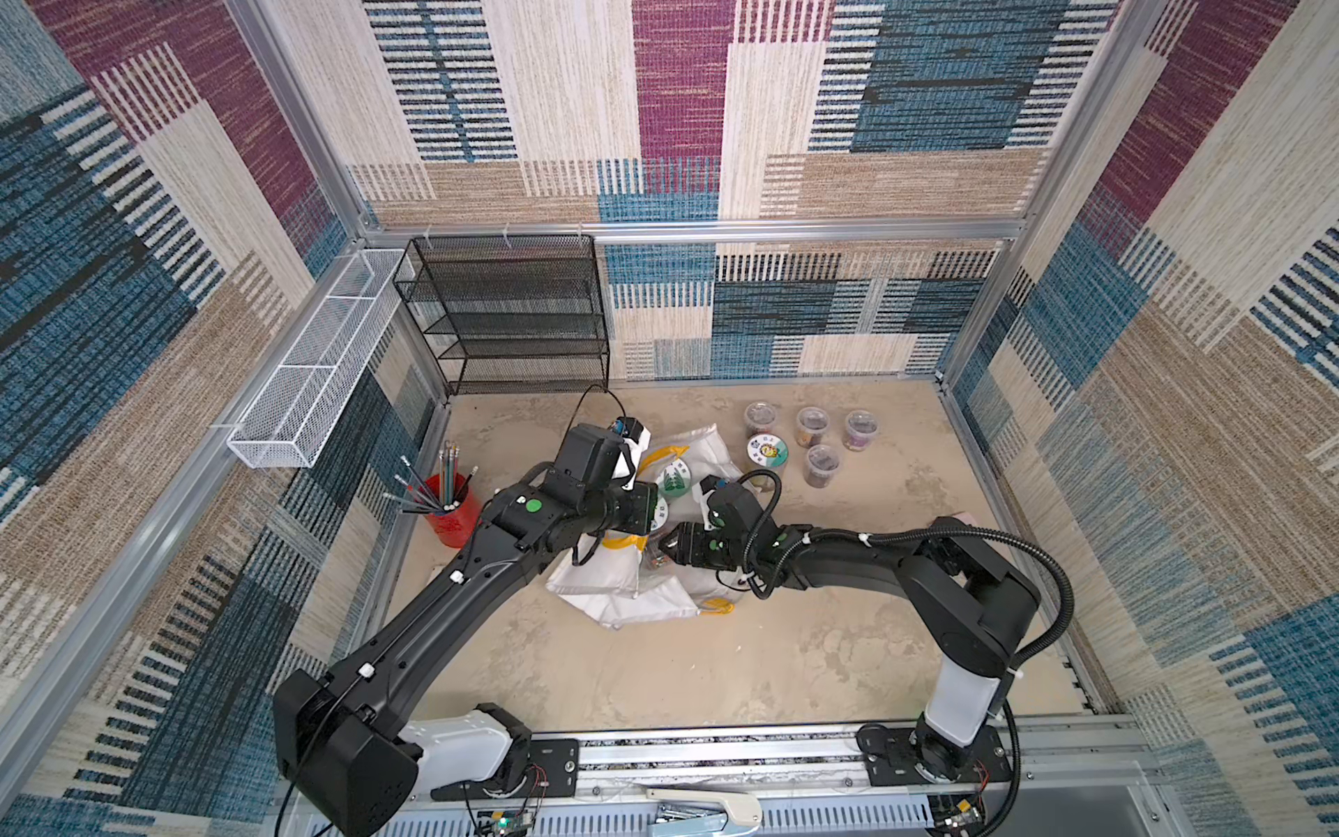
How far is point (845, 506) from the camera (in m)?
1.034
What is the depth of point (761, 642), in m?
0.865
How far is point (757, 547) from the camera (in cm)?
72.7
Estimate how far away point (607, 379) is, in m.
1.131
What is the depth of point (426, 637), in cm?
43.7
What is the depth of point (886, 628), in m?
0.878
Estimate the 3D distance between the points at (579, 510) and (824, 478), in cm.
59.7
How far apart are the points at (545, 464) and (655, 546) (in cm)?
36.5
